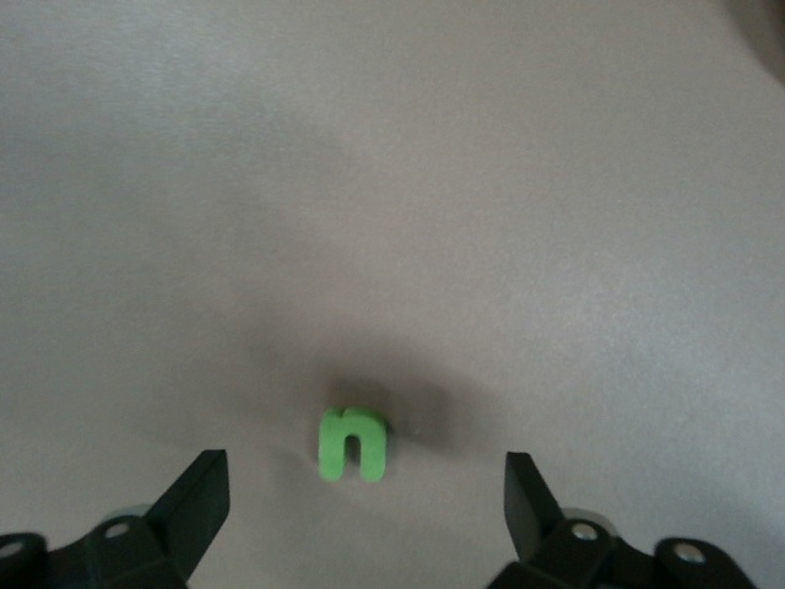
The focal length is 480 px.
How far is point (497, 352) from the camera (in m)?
0.168
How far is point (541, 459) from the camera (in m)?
0.173
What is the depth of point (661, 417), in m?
0.172
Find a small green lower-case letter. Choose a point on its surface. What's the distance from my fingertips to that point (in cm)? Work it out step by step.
Where the fingertips would meet: at (366, 479), depth ≈ 16.4 cm
Small green lower-case letter: at (358, 422), depth ≈ 16.2 cm
Ahead = object depth - fingertip depth = 16.2 - 16.4 = -0.2 cm
Right of the fingertips ≈ -0.3 cm
Down from the fingertips ≈ -2.0 cm
Total distance = √(ahead² + right² + down²) = √((-0.2)² + (-0.3)² + (-2.0)²) = 2.0 cm
